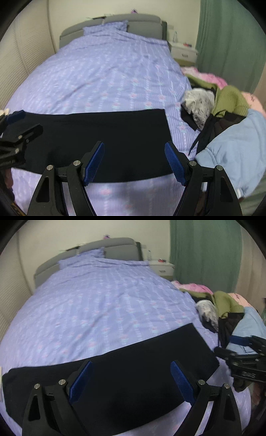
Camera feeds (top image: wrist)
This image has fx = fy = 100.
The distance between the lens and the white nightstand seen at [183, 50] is 49 inches.
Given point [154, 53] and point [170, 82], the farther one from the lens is point [154, 53].
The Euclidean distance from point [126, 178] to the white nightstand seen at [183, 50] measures 69 inches.
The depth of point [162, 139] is 10 inches.
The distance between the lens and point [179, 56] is 53 inches.
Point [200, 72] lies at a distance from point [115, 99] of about 59 inches.
